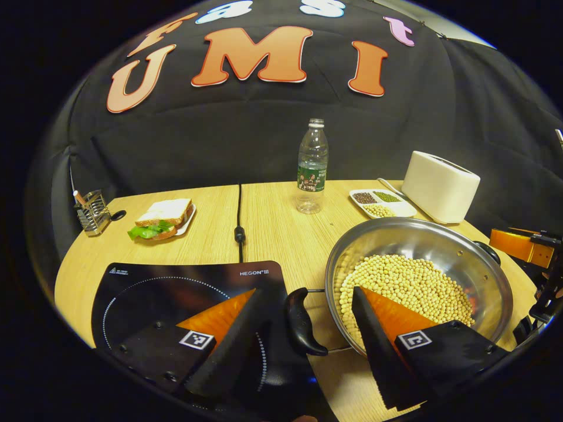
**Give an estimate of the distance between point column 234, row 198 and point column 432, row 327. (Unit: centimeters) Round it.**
My estimate is 43 centimeters.

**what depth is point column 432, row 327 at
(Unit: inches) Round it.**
Approximately 2 inches.

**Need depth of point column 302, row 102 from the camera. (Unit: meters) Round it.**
Roughly 0.49 meters from the viewpoint.

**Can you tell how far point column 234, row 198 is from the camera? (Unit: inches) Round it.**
The depth is 17 inches.

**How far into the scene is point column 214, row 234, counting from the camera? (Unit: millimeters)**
It's 313 millimeters away.

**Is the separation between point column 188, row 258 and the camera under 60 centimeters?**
Yep

